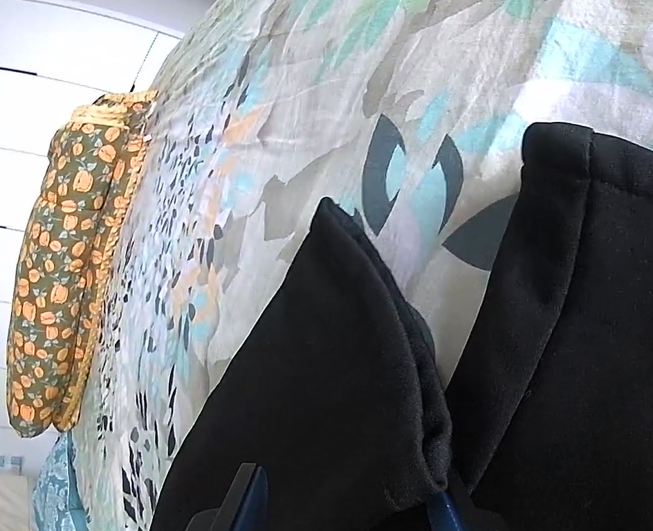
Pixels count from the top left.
Distance between the spot at pixel column 535, row 382 and the spot at pixel column 9, row 145 please
Measure in centimetres. A rough figure will do. Return JSON.

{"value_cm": 241}

Estimate the camera's range to the spot at pixel column 535, row 382. Measure in centimetres. A rough figure will do. Return JSON.

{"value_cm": 9}

the depth at the spot at pixel column 279, row 147? Measure in centimetres. A rough figure will do. Return JSON.

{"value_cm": 29}

Work out how much farther the spot at pixel column 9, row 145 lies from the camera than the spot at pixel column 115, row 348 does. Measure in centimetres. A rough figure will do. Return JSON.

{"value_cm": 99}

What's nearer the camera in this picture, the spot at pixel column 472, row 153 or the spot at pixel column 479, row 438? Return JSON.

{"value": "spot at pixel column 479, row 438"}

Is the spot at pixel column 495, row 37 more than 10 cm from where the picture was taken? Return JSON.

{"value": true}

Checking: how far is the spot at pixel column 472, row 153 from the spot at pixel column 115, row 348? Measure in centimetres. A rough figure will do. Return JSON.

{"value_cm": 73}

Tell me the distance between the spot at pixel column 479, row 438 and the spot at pixel column 495, row 37. Measure in centimetres. A rough figure will do. Return JSON.

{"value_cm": 15}

